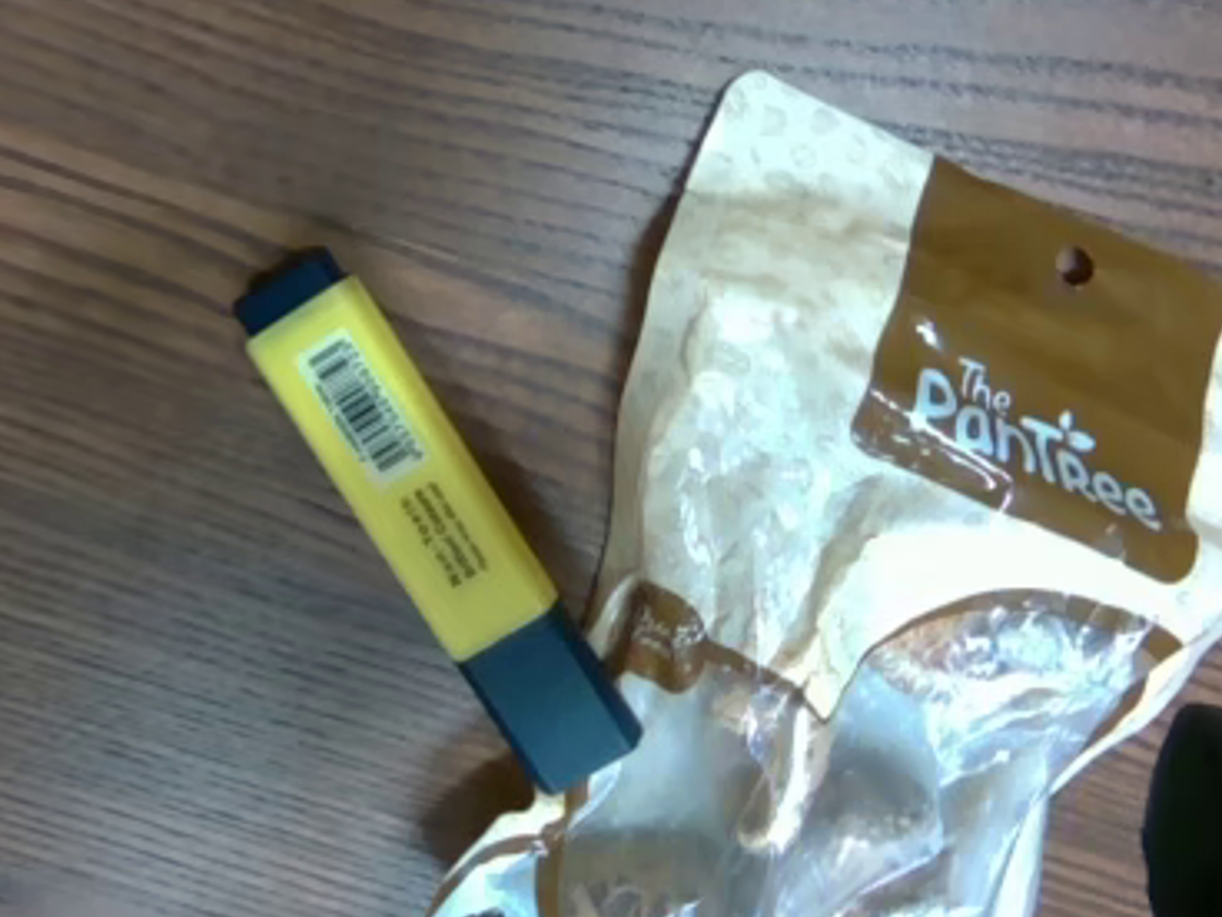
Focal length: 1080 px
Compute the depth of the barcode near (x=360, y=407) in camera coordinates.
20.4 cm
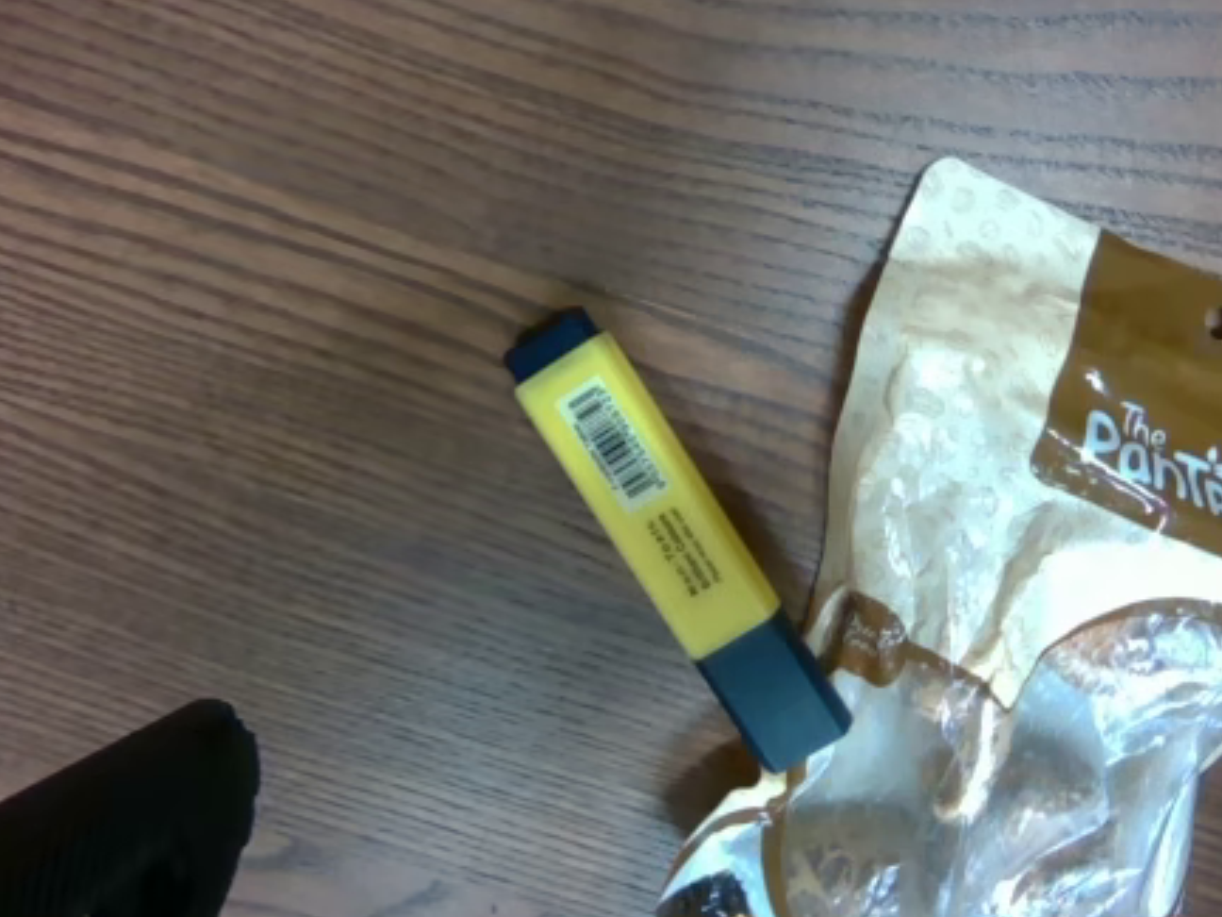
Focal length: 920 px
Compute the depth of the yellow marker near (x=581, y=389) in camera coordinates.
20.3 cm
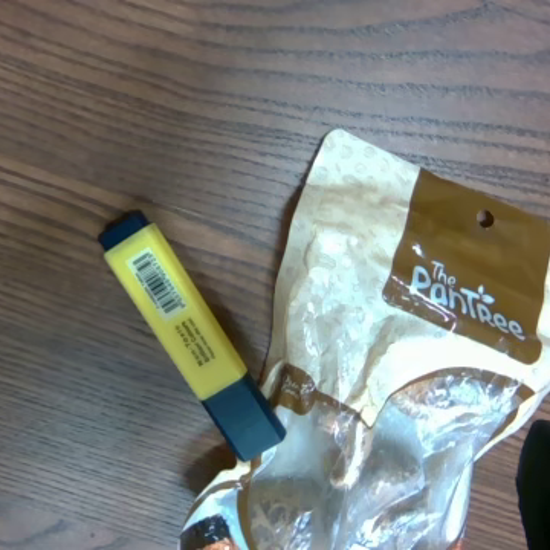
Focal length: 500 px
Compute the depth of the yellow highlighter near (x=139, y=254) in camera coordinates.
20.3 cm
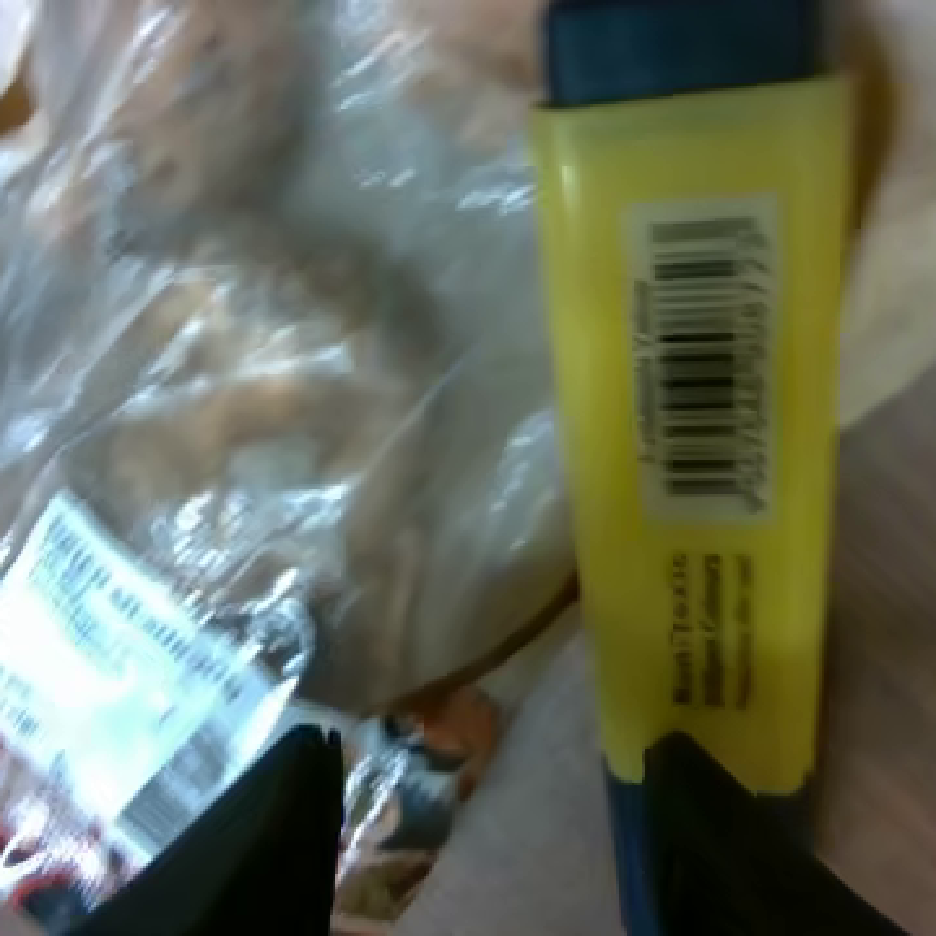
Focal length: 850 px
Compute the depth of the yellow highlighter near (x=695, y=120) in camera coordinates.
7.4 cm
